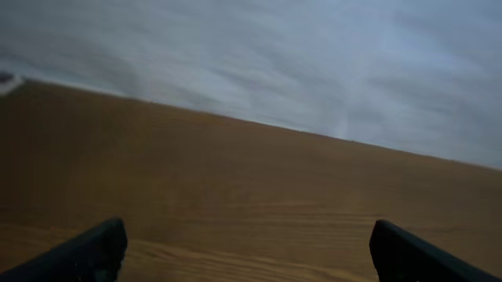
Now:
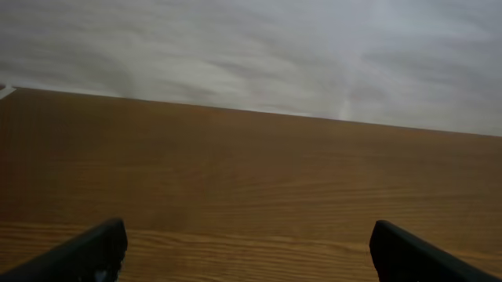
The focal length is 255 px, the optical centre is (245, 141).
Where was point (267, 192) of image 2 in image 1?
[257, 210]
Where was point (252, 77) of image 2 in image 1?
[254, 89]
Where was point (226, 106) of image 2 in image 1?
[226, 114]
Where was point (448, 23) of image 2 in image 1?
[449, 56]
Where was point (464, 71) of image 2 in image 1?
[460, 103]
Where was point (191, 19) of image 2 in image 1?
[200, 28]
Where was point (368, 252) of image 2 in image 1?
[345, 279]
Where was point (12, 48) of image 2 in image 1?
[21, 39]
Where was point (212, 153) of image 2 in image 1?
[209, 164]
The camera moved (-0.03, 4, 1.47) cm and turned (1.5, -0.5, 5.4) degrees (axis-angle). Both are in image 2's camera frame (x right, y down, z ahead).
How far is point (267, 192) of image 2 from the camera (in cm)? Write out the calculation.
In image 1: (257, 210)
Lens distortion: small
With the camera's turn undone = (257, 210) rotated by (-1.5, 0.5, -5.4) degrees = (266, 216)
Parallax in y = 216 − 192 = 24 px
Pixels from centre = 216 − 141 = 75 px
Depth = (focal length × move down − pixels from centre × move ahead) ÷ parallax = (255 × 4 − 75 × 1.47) ÷ 24 = (1020 − 110.25) ÷ 24 = 909.75 ÷ 24 = 37.9 cm
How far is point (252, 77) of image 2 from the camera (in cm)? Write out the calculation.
In image 1: (254, 89)
Lens distortion: small
With the camera's turn undone = (254, 89) rotated by (-1.5, 0.5, -5.4) degrees = (252, 95)
Parallax in y = 95 − 77 = 18 px
Pixels from centre = 95 − 141 = -46 px
Depth = (focal length × move down − pixels from centre × move ahead) ÷ parallax = (255 × 4 − (-46) × 1.47) ÷ 18 = (1020 − (-67.62)) ÷ 18 = 1087.62 ÷ 18 = 60.4 cm
